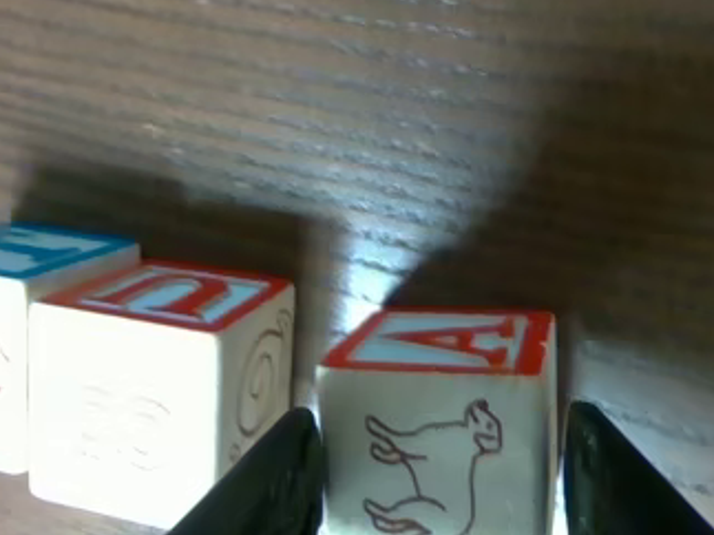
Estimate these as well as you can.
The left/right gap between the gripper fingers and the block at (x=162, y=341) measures 0.037 meters left.
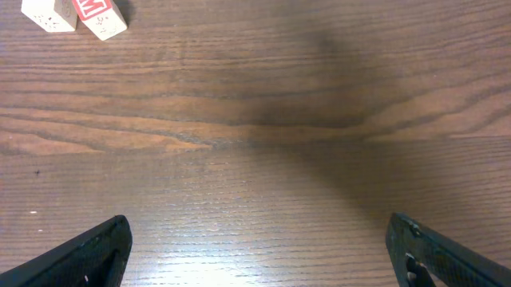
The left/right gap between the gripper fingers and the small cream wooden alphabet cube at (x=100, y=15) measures 0.142 meters left.
